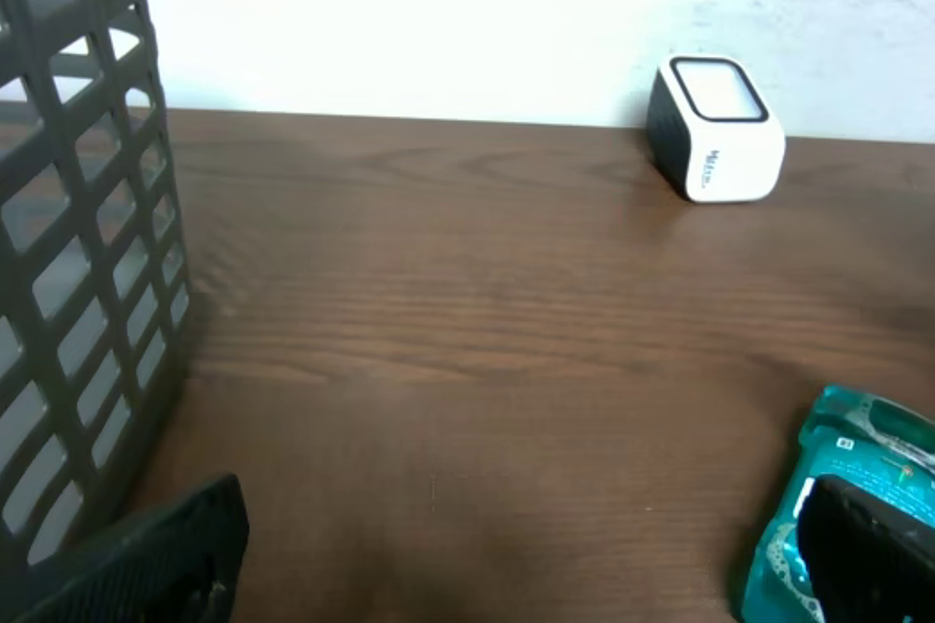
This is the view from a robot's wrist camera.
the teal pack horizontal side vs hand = right
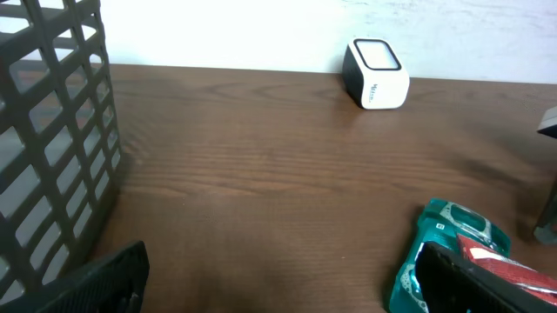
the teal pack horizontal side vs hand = right
